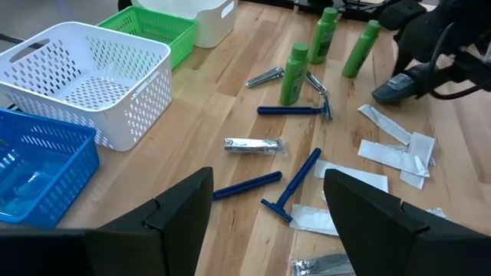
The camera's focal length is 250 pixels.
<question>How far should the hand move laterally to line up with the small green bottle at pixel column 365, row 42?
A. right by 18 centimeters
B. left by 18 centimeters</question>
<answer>A. right by 18 centimeters</answer>
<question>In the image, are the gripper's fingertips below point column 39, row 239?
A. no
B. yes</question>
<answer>A. no</answer>
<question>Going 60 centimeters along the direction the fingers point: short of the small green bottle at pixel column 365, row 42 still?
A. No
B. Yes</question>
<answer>A. No</answer>
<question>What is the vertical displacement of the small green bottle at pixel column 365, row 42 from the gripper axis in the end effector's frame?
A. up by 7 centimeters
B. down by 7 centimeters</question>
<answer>A. up by 7 centimeters</answer>
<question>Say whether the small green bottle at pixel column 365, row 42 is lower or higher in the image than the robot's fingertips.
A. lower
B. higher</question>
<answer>B. higher</answer>
